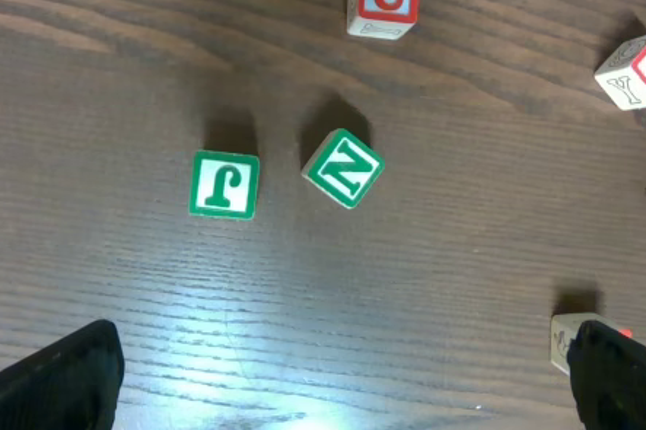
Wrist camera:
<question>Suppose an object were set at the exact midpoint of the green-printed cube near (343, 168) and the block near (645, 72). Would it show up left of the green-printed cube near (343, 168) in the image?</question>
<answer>No.</answer>
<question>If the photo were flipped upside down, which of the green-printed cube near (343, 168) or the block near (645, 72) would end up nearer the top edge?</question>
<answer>The green-printed cube.</answer>
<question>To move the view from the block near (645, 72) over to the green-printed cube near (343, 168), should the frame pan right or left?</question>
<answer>Left.</answer>
